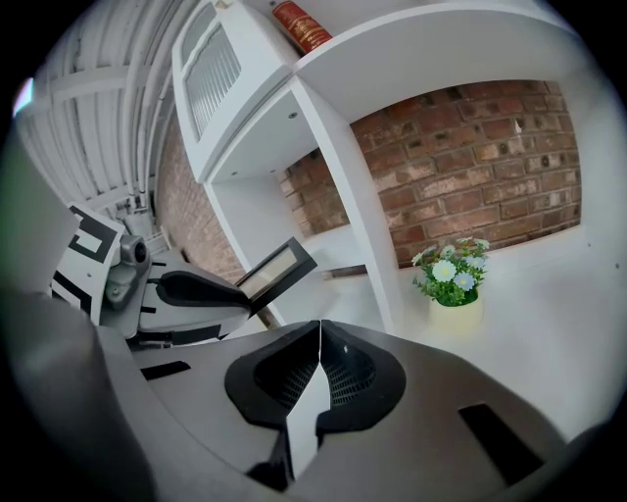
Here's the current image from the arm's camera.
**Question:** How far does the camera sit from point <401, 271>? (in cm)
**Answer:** Maybe 40.5 centimetres.

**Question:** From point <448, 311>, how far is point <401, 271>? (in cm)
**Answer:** Around 19.1 centimetres, point to point.

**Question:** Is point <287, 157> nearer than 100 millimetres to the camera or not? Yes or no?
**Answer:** no

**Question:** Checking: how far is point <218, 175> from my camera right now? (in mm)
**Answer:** 251 millimetres from the camera.

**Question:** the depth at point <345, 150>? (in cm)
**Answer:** Approximately 18.0 centimetres.

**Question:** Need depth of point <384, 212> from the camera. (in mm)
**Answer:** Close to 421 millimetres.

